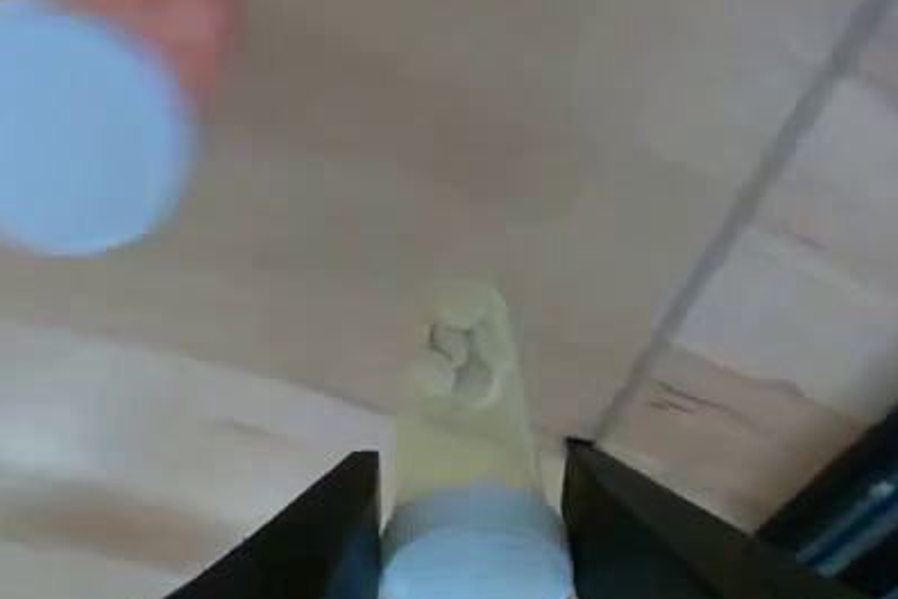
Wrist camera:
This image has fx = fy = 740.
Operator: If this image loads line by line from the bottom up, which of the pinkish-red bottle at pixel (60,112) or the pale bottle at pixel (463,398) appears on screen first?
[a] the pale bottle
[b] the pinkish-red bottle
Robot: a
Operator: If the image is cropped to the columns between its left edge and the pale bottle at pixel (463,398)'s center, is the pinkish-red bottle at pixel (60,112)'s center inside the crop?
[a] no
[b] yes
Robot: b
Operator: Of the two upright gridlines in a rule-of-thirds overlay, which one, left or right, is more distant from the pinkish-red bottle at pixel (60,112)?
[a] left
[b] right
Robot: b
